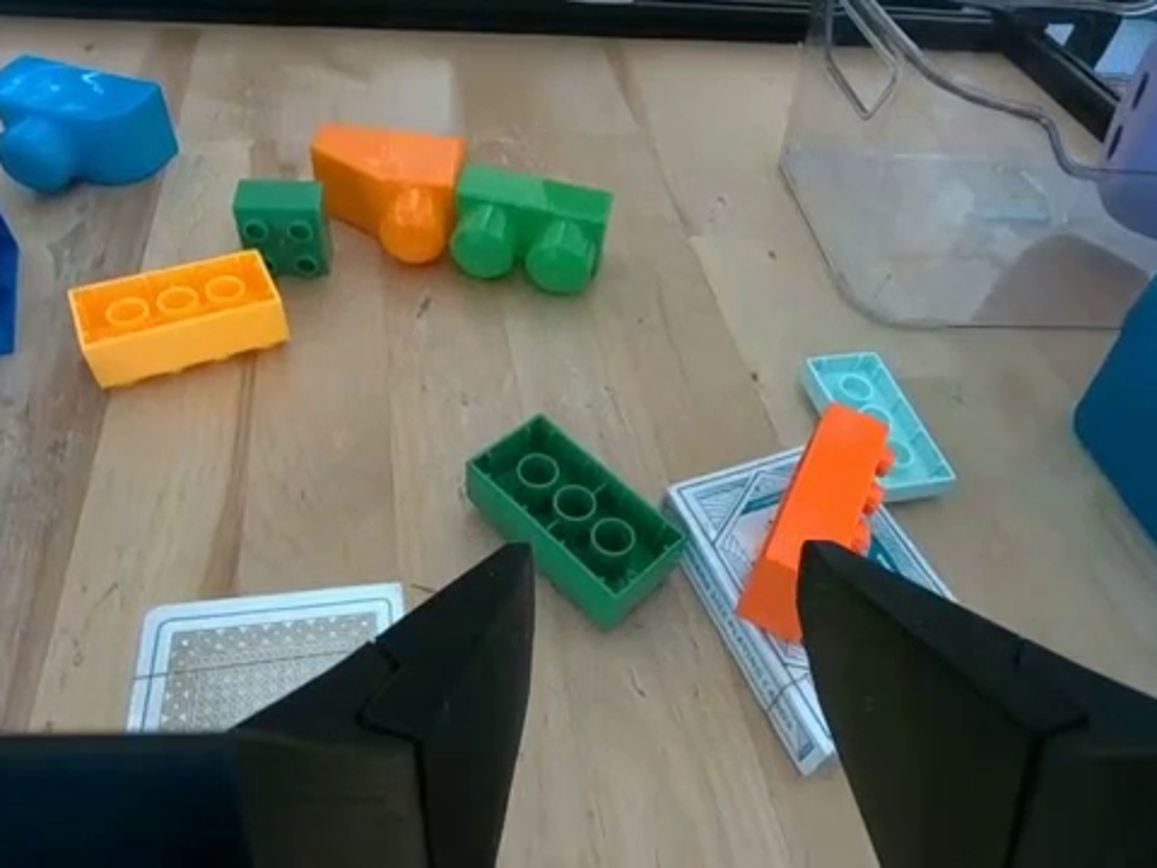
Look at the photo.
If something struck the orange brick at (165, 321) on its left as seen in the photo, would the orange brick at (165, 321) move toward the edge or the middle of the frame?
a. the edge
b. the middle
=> b
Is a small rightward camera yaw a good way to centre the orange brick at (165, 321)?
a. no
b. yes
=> a
